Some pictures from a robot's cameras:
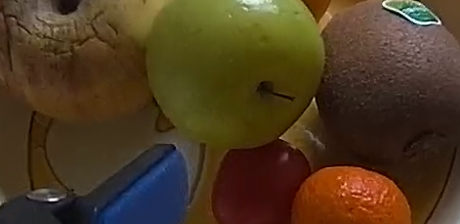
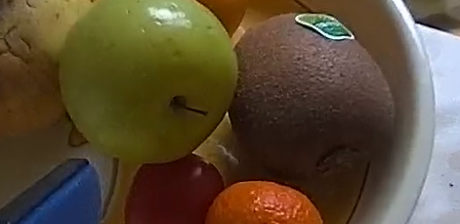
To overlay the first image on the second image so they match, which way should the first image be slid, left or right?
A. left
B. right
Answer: A. left
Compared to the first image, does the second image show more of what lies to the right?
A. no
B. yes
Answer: B. yes
